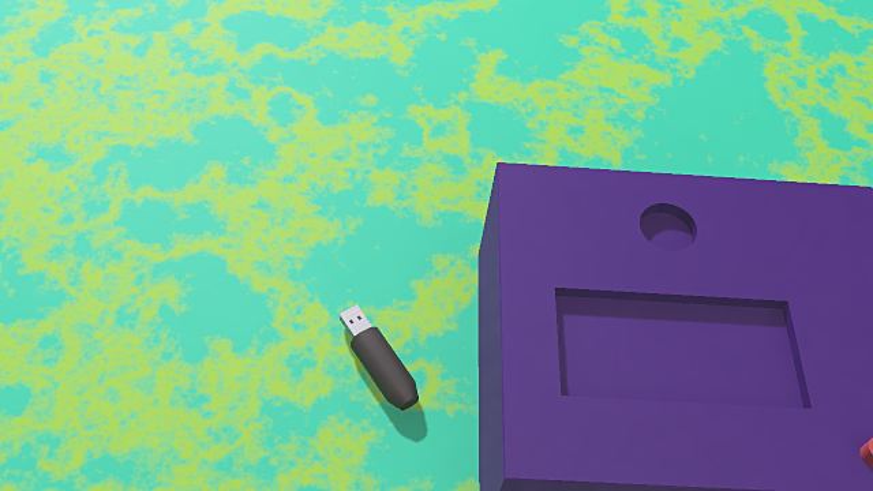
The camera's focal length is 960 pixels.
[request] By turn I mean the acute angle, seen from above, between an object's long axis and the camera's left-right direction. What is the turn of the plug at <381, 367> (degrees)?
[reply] 57
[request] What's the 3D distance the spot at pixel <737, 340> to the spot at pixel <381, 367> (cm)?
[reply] 12.9
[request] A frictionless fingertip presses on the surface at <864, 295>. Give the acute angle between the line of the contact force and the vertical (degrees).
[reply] 0
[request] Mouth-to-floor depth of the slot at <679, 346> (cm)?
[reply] 0.5
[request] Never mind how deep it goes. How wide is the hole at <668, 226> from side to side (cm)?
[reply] 2.1
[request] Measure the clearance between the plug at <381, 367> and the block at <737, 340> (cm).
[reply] 2.3
